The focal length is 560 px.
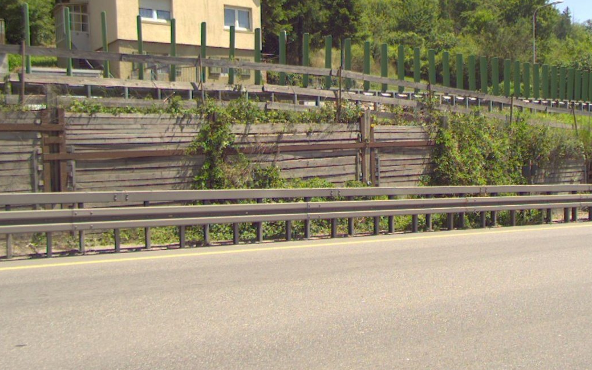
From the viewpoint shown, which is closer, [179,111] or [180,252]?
[180,252]

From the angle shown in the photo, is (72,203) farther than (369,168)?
No

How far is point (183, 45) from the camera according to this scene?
26.5 meters

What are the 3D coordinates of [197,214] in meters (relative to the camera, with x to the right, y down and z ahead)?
(-1.62, 0.46, 9.33)

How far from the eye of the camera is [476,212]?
12726 millimetres

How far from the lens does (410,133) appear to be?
13.2m

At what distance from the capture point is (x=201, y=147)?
10538 millimetres

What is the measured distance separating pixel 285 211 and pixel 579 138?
1105 centimetres

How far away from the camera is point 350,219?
11833mm

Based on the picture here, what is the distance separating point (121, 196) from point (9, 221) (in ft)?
5.26

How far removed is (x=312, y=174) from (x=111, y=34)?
16628 millimetres

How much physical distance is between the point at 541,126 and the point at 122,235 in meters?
11.9

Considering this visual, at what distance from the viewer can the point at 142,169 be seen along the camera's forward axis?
1009 cm

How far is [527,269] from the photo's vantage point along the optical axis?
295 inches

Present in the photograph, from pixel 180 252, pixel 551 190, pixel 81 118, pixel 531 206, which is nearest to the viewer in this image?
pixel 180 252

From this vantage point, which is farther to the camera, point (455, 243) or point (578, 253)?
point (455, 243)

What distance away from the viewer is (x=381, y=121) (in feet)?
41.7

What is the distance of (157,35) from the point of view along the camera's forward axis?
25.6 m

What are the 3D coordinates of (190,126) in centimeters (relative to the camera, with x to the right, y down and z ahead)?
(-197, -105, 1047)

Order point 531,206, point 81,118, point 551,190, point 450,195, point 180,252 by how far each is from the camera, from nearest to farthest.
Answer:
point 180,252 → point 81,118 → point 450,195 → point 531,206 → point 551,190

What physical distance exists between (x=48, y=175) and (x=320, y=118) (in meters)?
5.43

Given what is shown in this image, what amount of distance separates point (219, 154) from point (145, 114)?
1566 mm

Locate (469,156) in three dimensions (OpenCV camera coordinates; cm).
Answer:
(425, -68, 1361)
